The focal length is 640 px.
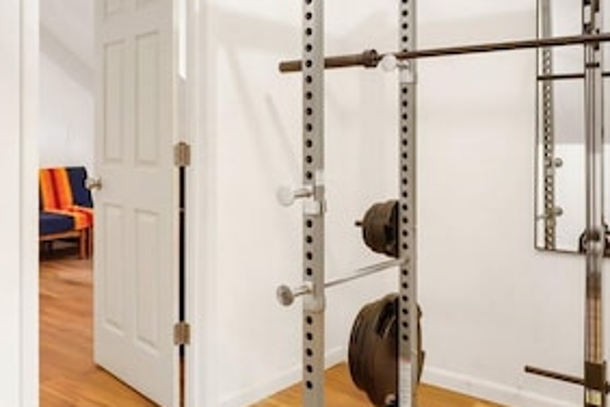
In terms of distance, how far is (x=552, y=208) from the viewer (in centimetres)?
288

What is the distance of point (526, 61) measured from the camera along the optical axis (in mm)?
2879

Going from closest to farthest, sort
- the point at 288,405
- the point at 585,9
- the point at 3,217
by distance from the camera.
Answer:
1. the point at 3,217
2. the point at 585,9
3. the point at 288,405

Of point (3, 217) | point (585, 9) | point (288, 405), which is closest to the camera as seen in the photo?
point (3, 217)

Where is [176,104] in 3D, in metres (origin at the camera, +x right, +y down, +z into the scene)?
(-0.56, -0.42, 2.66)

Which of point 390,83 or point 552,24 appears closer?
point 552,24

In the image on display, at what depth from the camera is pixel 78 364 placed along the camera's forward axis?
3.29m

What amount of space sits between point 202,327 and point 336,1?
1.75 meters

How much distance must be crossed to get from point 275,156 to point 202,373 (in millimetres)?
992

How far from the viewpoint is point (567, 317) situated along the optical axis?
290cm

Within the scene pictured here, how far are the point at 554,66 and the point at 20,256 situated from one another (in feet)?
7.29

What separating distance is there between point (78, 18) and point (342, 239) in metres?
3.62

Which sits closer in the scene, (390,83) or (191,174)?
(191,174)

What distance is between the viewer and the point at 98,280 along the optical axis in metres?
3.23

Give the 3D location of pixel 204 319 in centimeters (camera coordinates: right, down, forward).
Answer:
(-43, 47, 269)

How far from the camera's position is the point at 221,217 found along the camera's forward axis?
2.69 meters

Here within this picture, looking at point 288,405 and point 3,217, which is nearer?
point 3,217

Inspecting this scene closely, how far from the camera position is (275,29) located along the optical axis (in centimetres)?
292

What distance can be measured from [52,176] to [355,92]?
4.09m

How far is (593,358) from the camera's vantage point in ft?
8.09

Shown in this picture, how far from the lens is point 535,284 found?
297cm

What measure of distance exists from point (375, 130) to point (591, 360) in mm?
1420

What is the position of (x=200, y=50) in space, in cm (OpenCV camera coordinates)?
(-44, -63, 257)
